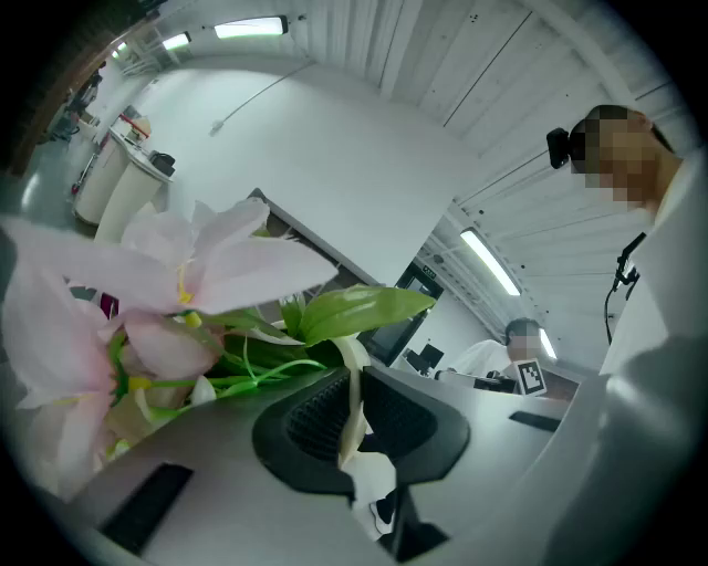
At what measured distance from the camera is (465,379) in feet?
0.717

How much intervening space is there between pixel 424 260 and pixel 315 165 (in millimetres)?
3024

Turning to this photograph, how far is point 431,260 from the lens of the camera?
125.77 inches

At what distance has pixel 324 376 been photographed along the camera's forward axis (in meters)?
0.088

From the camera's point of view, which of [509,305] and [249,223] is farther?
[509,305]

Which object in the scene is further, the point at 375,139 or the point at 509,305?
the point at 509,305

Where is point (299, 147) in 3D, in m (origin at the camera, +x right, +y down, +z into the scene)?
(-0.382, -0.956, 0.939)

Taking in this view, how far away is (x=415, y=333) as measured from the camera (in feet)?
12.366

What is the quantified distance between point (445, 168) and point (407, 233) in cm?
68.4

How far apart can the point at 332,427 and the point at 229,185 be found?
54.99 inches

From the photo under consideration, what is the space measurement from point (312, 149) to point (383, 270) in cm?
96.5

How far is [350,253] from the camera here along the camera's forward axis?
977 mm

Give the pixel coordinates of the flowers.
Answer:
(187, 293)

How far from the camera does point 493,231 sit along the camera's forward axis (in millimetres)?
1745

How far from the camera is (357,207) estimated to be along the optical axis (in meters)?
0.983

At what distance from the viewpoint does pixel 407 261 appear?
3.367 ft

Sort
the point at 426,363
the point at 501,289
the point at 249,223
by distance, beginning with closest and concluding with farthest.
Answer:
the point at 249,223
the point at 501,289
the point at 426,363

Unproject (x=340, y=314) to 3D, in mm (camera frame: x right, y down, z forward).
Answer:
(-9, 19, 103)
